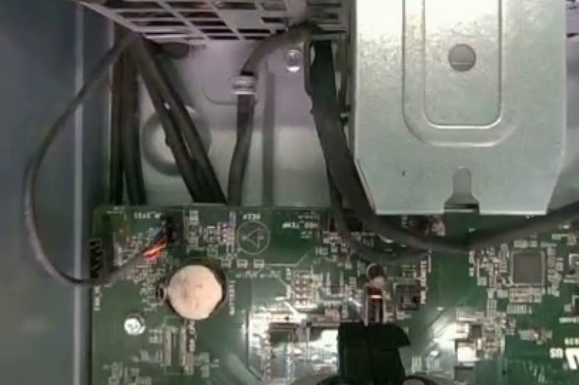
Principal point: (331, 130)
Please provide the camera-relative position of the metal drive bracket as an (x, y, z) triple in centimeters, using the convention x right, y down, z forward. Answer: [2.8, -2.4, 12.8]
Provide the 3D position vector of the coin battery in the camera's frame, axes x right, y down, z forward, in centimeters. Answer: [-4.9, 5.8, 20.4]
